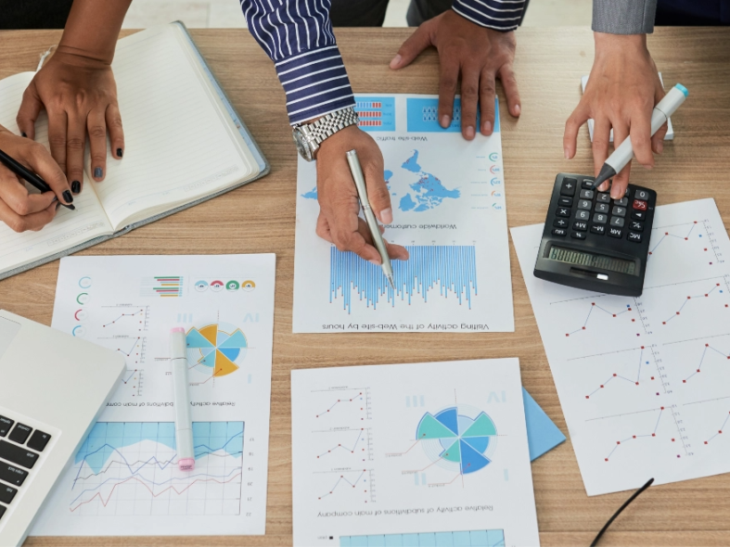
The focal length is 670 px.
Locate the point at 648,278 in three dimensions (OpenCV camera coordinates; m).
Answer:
(0.35, 0.01, 0.85)

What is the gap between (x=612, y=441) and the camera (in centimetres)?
76

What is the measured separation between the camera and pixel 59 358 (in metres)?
0.76

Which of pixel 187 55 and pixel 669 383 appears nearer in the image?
pixel 669 383

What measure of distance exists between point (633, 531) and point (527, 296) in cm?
28

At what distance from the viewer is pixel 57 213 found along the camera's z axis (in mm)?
870

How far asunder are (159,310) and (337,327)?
223 mm

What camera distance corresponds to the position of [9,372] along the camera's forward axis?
0.75 meters

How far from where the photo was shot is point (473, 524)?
0.72m

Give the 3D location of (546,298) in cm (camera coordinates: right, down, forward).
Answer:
(22, 3, 84)

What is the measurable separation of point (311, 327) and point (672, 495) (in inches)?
17.2

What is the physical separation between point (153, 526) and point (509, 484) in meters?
0.39

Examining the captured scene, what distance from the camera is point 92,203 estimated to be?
87cm

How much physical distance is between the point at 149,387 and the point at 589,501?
51 cm

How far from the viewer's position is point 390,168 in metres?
0.92

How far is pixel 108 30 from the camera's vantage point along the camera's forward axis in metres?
0.95

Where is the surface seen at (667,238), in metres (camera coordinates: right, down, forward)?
(0.39, -0.04, 0.88)

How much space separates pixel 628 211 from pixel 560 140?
15 cm

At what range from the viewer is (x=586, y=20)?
2140 millimetres

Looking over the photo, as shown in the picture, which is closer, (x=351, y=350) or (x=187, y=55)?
(x=351, y=350)

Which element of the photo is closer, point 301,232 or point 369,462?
point 369,462
